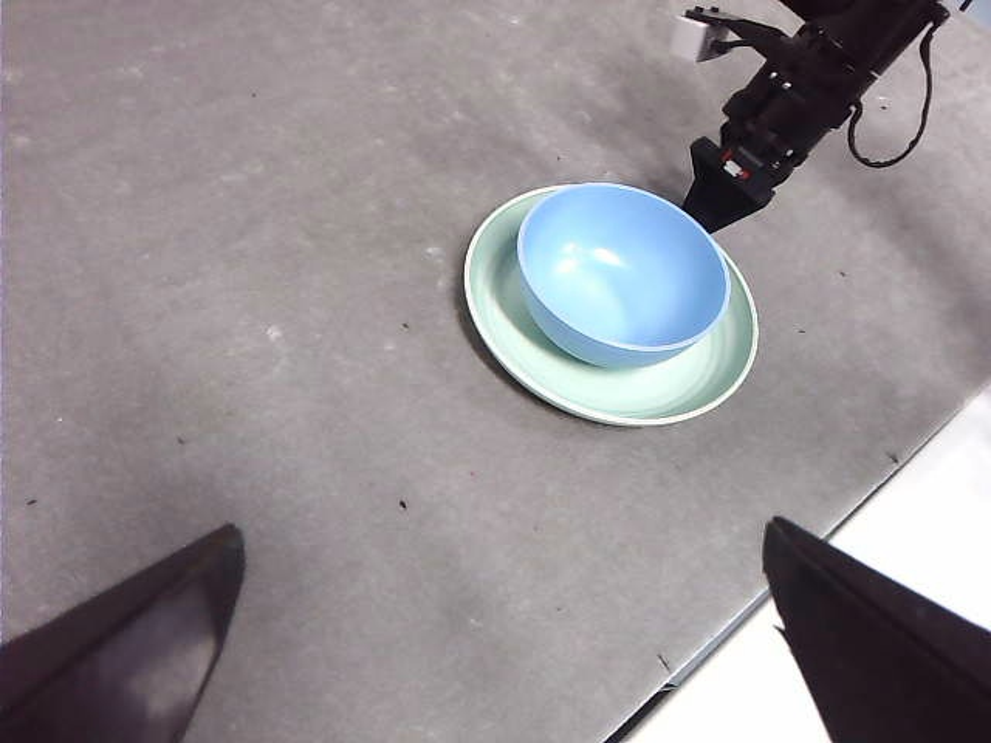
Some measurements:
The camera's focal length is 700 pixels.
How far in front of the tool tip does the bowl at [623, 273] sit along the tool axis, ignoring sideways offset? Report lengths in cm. about 38.4 cm
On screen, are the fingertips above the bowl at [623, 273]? no
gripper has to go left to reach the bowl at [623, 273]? no
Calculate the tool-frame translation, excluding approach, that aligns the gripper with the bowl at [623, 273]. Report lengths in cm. right: 8.1 cm and down: 3.7 cm
